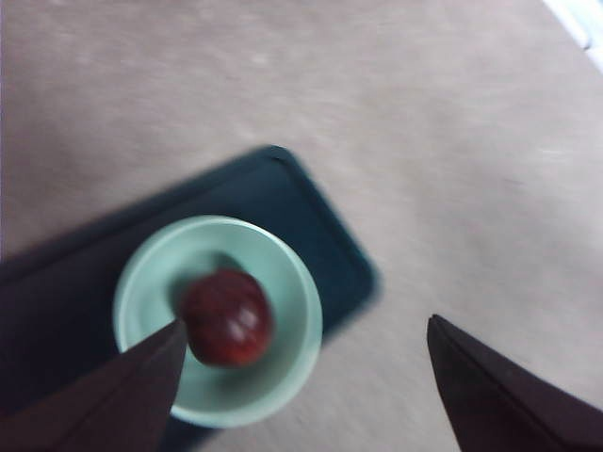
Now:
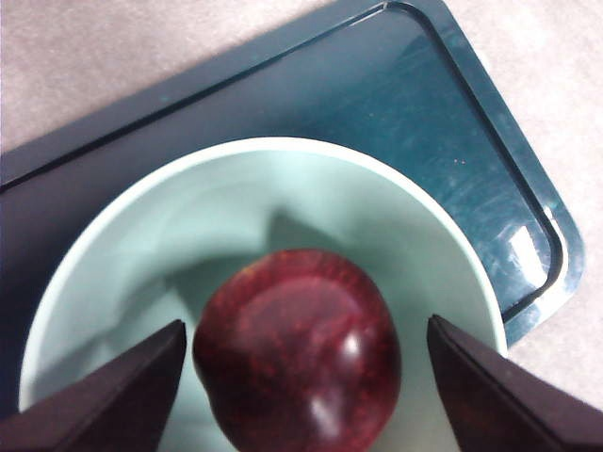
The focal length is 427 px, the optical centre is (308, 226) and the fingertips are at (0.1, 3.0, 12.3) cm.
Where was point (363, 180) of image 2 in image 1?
[259, 239]
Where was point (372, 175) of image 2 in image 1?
[262, 237]
